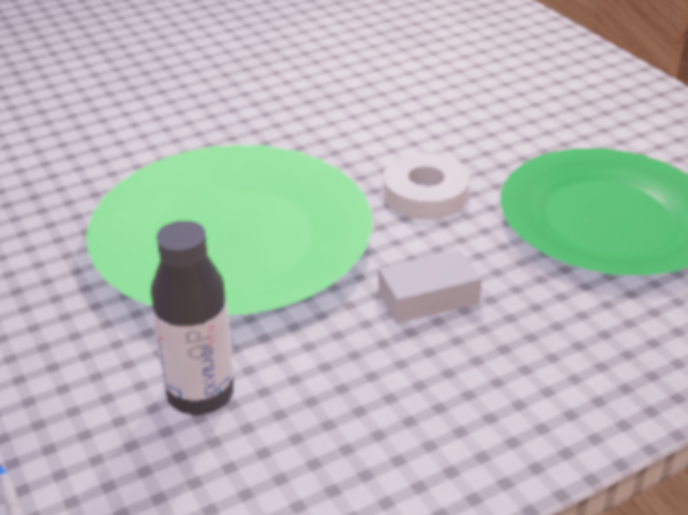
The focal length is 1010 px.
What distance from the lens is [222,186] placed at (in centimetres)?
86.0

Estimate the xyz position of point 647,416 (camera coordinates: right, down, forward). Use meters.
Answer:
(0.195, 0.102, 0.663)

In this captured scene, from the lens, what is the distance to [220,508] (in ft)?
1.989

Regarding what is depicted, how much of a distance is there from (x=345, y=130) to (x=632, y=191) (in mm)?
264

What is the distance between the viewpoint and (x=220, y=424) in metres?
0.658

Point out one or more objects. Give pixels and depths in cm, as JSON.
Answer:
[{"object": "plate", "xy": [612, 210], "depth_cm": 83.3}, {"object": "block", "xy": [428, 285], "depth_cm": 72.7}]

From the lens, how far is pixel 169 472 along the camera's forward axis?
627mm

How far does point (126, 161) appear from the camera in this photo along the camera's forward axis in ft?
2.956

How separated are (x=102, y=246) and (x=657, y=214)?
17.53 inches

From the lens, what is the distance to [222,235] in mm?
809

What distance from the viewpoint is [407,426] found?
0.657 meters

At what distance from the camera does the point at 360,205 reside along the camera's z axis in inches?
32.12

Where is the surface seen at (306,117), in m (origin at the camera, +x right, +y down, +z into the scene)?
(-0.036, -0.135, 0.961)
